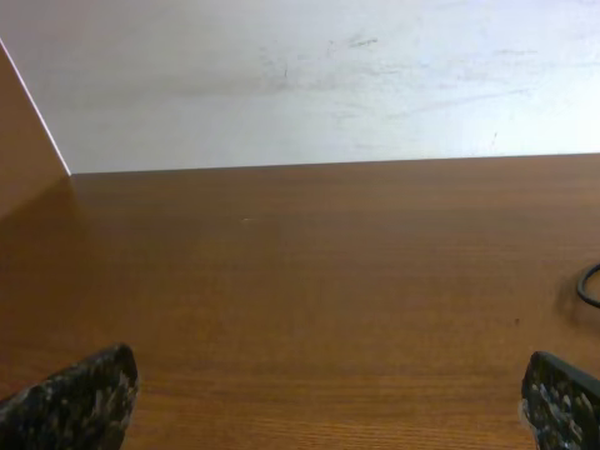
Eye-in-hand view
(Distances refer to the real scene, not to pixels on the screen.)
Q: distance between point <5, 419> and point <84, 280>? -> 43.7 cm
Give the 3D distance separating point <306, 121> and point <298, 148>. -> 4.6 cm
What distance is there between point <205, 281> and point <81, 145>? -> 44.3 cm
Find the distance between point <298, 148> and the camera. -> 64.2 cm
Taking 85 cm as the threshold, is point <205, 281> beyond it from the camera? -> No
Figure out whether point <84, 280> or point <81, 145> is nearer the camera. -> Point <84, 280>
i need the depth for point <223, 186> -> 62.2 cm
